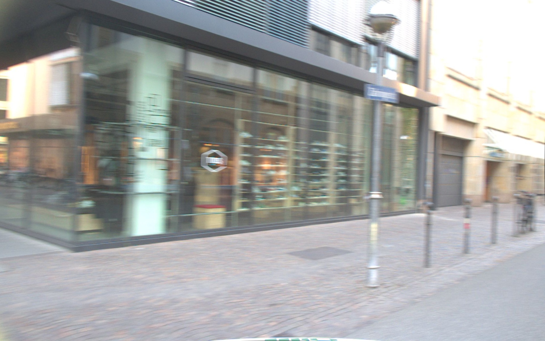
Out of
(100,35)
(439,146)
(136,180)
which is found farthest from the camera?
(439,146)

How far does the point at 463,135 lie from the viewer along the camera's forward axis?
70.2 ft

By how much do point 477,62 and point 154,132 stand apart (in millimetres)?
18183

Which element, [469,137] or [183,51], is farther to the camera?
[469,137]

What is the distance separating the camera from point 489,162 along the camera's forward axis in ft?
87.7

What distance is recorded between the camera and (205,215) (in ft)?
32.9

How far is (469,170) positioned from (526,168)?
414 inches

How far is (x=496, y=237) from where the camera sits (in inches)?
426

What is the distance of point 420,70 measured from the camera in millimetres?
16623

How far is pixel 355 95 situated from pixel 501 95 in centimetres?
1461

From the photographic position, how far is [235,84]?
10018 mm

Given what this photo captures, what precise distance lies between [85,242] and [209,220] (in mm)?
2997

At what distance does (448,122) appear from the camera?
19844 millimetres

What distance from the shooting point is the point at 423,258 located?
27.1 feet

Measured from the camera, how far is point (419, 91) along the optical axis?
1531 cm

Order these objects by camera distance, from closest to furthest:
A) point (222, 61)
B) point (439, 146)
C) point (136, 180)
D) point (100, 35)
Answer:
point (100, 35)
point (136, 180)
point (222, 61)
point (439, 146)

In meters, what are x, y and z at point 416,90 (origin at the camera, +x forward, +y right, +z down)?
(15.11, 4.60, -2.41)

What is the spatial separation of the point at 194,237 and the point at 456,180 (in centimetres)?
1657

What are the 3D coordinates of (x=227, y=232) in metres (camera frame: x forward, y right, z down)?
(9.91, -1.08, 1.33)

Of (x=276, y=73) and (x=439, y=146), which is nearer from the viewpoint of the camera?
(x=276, y=73)

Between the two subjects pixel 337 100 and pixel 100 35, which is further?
pixel 337 100

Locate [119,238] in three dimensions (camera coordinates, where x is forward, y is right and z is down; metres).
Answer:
(8.05, -2.77, 1.19)

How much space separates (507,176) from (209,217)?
2202 centimetres
